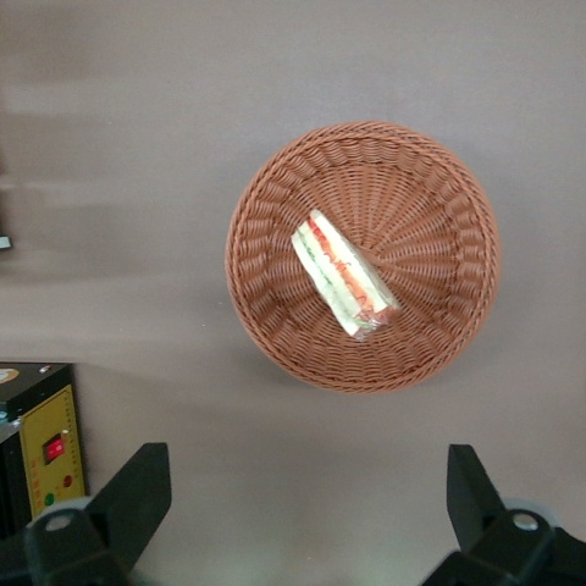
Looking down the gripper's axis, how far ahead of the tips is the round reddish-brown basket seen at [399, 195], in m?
0.388

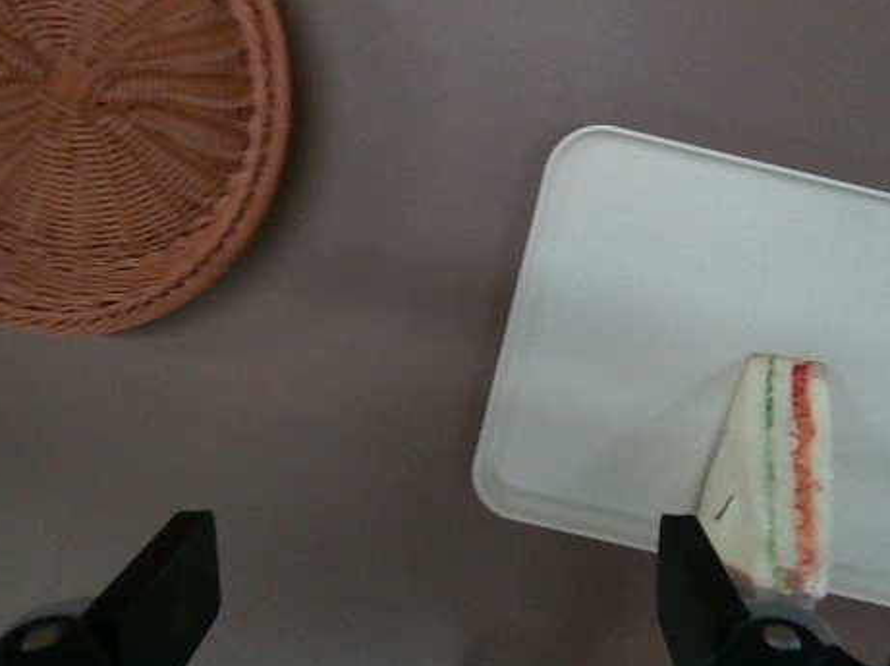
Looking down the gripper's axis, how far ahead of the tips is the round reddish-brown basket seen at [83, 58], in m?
0.315

